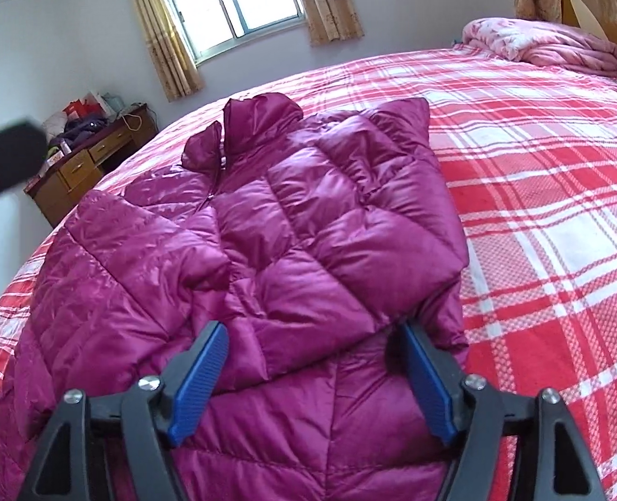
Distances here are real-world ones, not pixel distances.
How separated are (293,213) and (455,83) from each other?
1.507ft

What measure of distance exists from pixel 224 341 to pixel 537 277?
0.154m

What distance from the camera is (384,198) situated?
151 mm

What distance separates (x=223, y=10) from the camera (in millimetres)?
1548

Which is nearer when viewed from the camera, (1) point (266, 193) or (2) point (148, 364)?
(2) point (148, 364)

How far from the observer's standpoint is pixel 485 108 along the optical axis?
0.968 feet

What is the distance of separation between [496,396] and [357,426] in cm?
5.1

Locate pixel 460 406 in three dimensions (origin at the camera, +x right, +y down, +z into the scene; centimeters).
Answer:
(4.2, 4.3, 6.3)

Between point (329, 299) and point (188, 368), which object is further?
point (329, 299)

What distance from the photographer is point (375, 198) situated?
15.6cm

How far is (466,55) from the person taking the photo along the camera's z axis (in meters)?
0.687

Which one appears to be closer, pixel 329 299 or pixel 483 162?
pixel 329 299

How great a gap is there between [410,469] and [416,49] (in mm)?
2180

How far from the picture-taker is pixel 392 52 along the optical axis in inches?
62.45

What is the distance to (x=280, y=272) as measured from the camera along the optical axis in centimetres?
14.5

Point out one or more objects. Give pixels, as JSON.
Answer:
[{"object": "red-and-white plaid bedspread", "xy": [577, 193]}]

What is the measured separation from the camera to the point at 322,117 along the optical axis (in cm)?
30.2

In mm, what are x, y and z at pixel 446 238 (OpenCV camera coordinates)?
(63, -6, 122)
